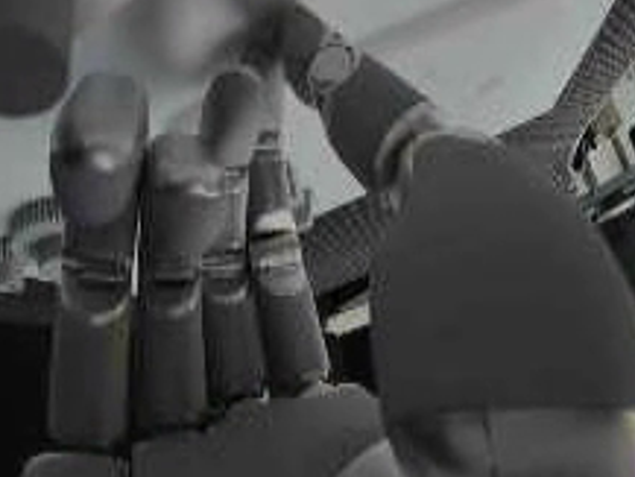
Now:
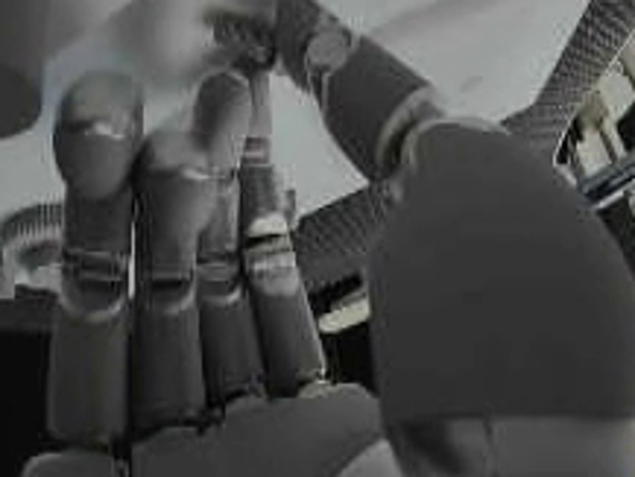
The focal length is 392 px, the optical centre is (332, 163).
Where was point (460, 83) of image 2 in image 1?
[480, 85]
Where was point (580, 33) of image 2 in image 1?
[602, 37]
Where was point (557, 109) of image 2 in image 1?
[576, 112]
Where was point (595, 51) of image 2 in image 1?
[615, 55]
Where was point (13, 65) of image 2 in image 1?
[35, 35]
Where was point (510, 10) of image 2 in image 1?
[535, 10]
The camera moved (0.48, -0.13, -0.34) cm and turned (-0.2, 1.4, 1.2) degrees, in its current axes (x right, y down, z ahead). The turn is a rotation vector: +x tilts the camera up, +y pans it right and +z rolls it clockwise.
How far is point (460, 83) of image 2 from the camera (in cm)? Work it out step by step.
In image 1: (480, 85)
Lens distortion: too large to triangulate
Depth by eye ≈ 19.9 cm
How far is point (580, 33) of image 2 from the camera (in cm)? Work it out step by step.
In image 1: (602, 37)
Lens distortion: too large to triangulate
Depth by eye ≈ 22.9 cm
